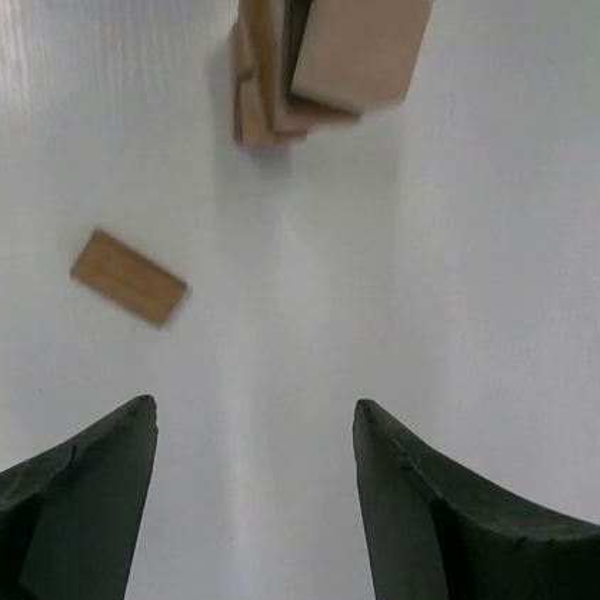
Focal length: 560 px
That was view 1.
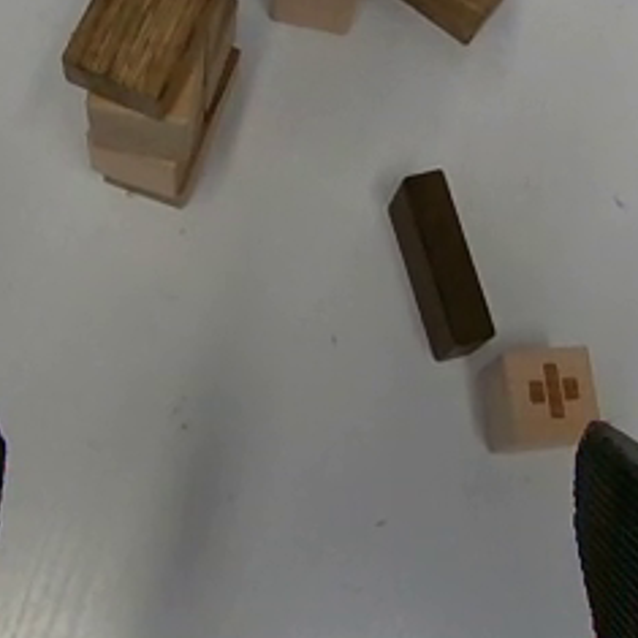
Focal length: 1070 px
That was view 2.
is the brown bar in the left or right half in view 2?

right

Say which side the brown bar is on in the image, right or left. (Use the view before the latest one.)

left

